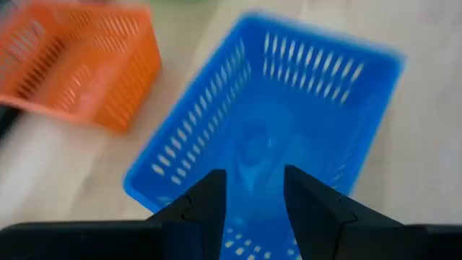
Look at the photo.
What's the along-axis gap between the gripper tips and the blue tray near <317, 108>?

Only counting the approach direction, the blue tray near <317, 108> is forward of the fingertip plane by 9.5 centimetres.

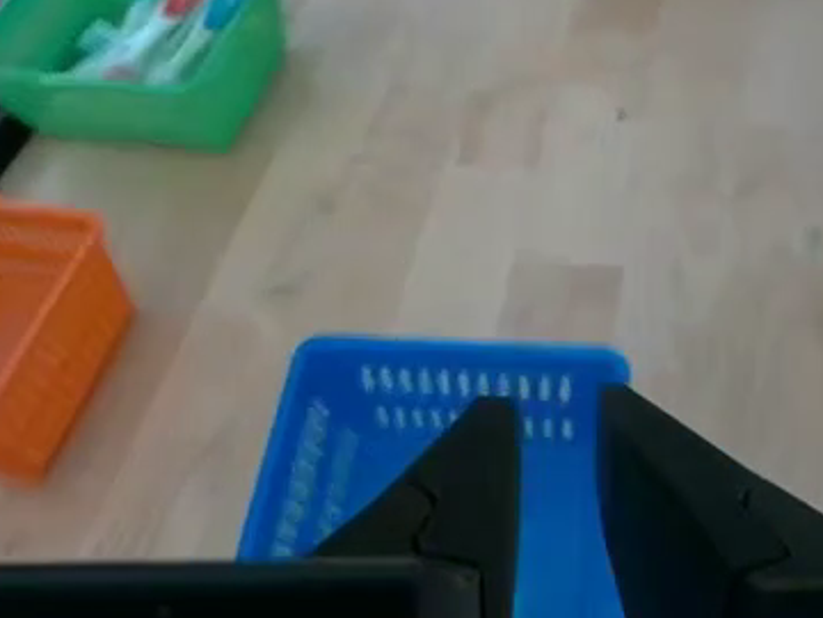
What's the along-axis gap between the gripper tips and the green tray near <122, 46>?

Only counting the approach direction, the green tray near <122, 46> is forward of the fingertip plane by 31.2 centimetres.

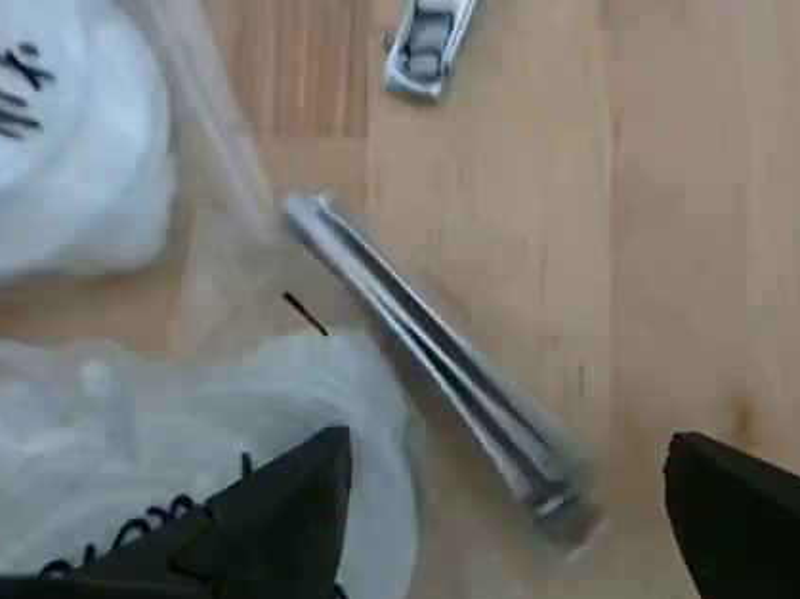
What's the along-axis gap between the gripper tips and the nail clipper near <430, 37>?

Only counting the approach direction, the nail clipper near <430, 37> is forward of the fingertip plane by 3.7 centimetres.

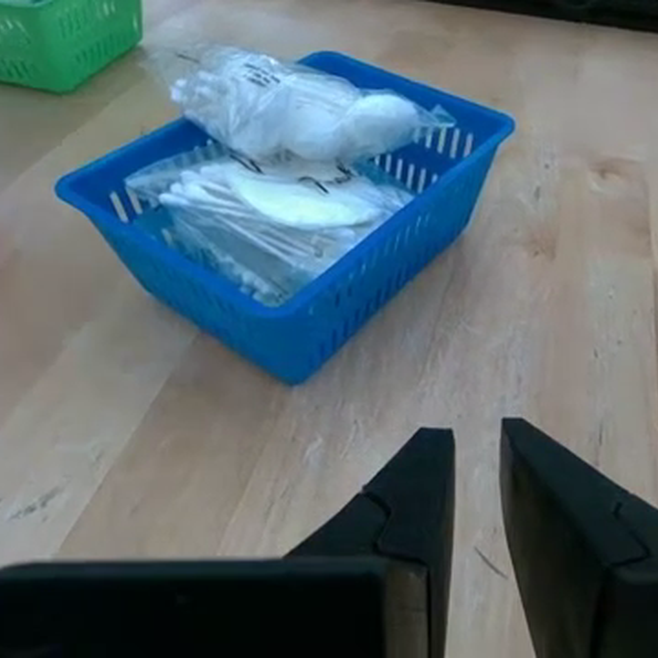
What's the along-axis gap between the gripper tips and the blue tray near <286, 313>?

Only counting the approach direction, the blue tray near <286, 313> is forward of the fingertip plane by 7.1 centimetres.

